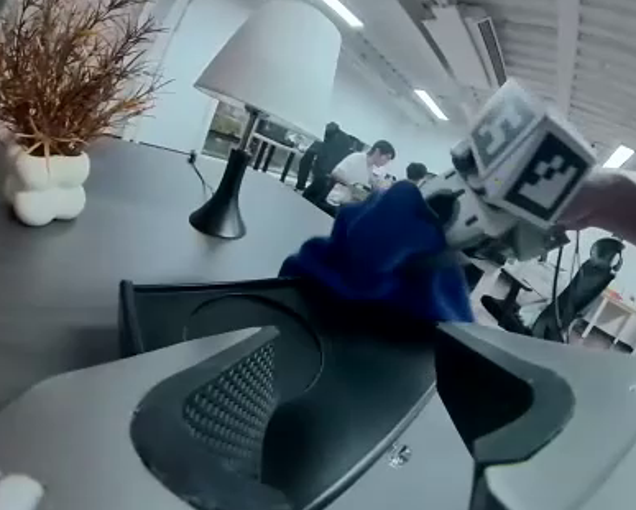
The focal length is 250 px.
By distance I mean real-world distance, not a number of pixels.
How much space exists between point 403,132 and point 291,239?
4440 millimetres

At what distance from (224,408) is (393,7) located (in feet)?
10.42

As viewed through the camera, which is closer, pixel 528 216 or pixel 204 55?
pixel 528 216

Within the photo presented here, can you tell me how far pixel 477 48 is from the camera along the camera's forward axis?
1675 mm

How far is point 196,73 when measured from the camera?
238.9 centimetres

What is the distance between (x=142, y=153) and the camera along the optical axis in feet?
1.80

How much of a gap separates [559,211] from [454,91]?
4.05 meters

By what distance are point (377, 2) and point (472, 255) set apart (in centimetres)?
310.2

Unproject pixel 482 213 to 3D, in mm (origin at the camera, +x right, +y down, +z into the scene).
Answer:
(128, -28, 166)

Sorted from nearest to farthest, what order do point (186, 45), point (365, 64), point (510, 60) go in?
point (510, 60)
point (186, 45)
point (365, 64)

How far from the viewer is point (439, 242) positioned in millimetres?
196

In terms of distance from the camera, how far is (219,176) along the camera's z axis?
661mm

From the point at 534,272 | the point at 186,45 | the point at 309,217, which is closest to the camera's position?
the point at 309,217

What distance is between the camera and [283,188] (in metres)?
0.84

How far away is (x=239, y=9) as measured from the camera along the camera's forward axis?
82.00 inches

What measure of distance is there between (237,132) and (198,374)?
3671mm

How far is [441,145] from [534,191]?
4.48 meters

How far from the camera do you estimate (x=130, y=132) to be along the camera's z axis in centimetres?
243.1

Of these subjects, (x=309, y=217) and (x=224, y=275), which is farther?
(x=309, y=217)

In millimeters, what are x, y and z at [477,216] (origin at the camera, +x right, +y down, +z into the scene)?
(126, -26, 171)

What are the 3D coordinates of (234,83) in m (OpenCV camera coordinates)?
(-0.108, -0.199, 0.248)

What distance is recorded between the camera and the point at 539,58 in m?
1.45

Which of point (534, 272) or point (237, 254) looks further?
point (534, 272)
